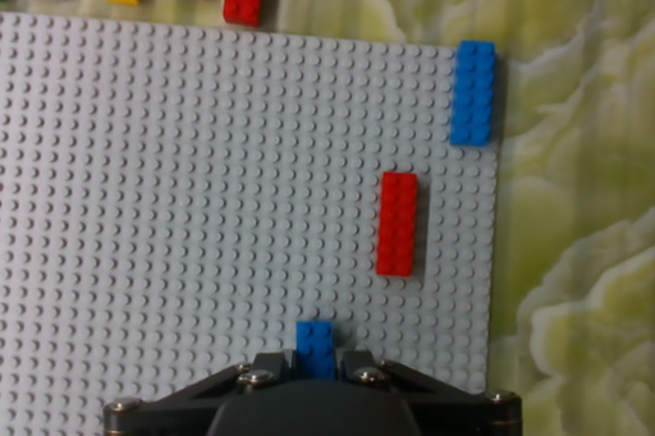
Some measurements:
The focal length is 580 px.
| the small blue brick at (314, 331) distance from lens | 24.8 centimetres |
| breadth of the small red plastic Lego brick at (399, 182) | 1.6 centimetres |
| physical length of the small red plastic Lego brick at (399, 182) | 4.7 centimetres |
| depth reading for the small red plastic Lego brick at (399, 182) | 26.4 centimetres |
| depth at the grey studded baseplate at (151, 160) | 27.1 centimetres |
